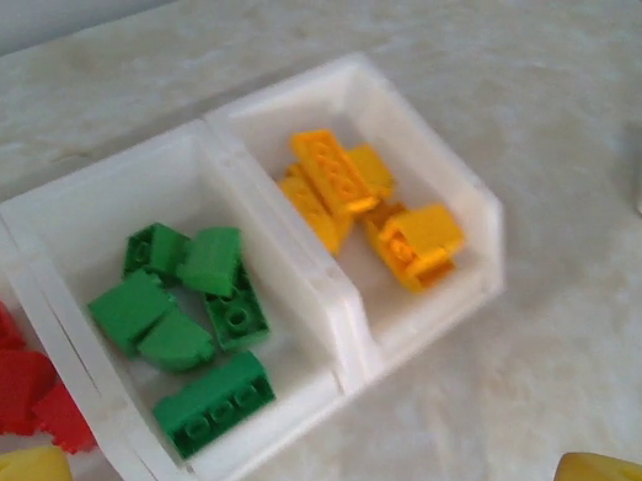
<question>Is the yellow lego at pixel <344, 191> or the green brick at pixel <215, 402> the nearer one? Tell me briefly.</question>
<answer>The green brick, by the look of it.</answer>
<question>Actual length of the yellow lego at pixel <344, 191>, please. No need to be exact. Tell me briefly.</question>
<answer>Best guess, 0.07 m.</answer>
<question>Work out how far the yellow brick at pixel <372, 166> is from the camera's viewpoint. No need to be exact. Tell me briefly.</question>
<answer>Its depth is about 0.34 m.</answer>
